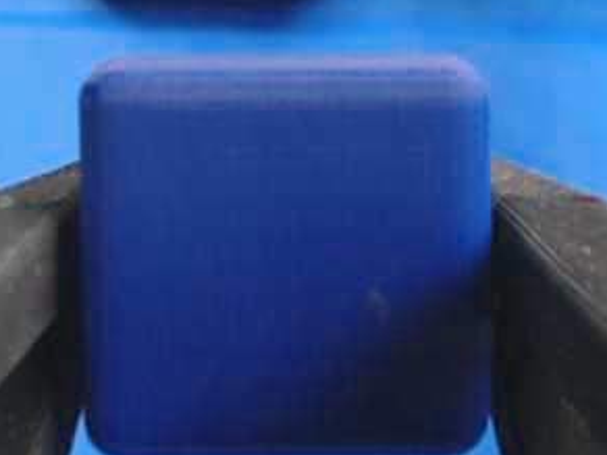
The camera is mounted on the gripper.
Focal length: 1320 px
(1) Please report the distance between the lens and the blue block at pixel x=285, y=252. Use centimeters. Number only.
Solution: 13.8
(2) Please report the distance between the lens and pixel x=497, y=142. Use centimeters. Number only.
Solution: 57.2
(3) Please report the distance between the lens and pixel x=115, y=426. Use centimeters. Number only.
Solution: 14.0
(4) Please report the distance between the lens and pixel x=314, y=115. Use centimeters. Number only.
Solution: 13.6
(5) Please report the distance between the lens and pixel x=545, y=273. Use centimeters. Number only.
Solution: 12.4
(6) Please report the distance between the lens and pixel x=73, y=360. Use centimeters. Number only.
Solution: 15.2
